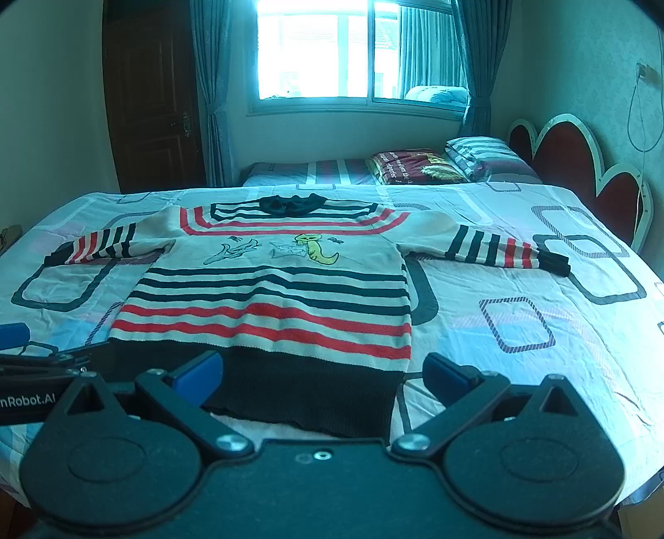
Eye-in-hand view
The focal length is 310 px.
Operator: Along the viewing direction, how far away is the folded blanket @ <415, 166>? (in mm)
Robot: 1656 mm
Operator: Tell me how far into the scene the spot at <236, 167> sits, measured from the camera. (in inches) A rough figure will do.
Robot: 82 in
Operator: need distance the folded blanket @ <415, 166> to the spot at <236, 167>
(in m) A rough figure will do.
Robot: 1.27 m
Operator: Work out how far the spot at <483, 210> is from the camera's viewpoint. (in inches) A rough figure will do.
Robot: 28 in
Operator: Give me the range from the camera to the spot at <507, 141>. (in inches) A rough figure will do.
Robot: 77 in
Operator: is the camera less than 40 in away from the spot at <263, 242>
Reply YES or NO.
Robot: YES
